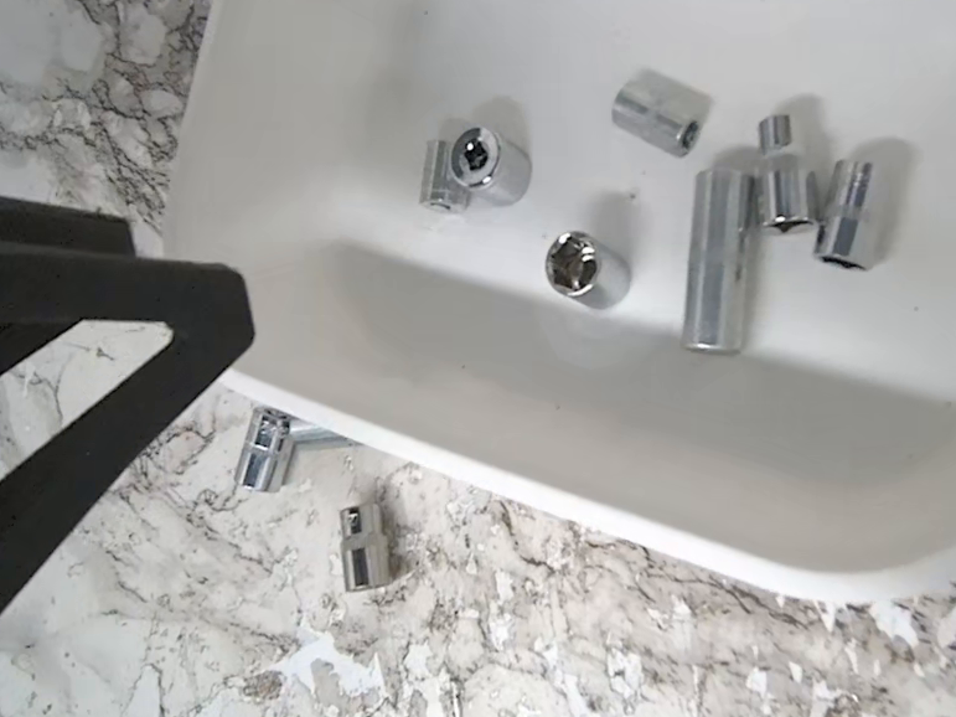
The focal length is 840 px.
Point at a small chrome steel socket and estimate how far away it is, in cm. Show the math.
Location: (660, 111)
Endpoints: (618, 89), (699, 130)
Size in the image = √((699 − 618)² + (130 − 89)²) = 91 px
Actual size ≈ 2.8 cm
Depth = focal length × actual size ÷ size in the image = 840 × 2.8 ÷ 91 = 25.8 cm
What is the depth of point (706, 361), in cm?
24.2
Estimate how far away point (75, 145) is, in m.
0.377
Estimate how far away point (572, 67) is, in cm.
26.9
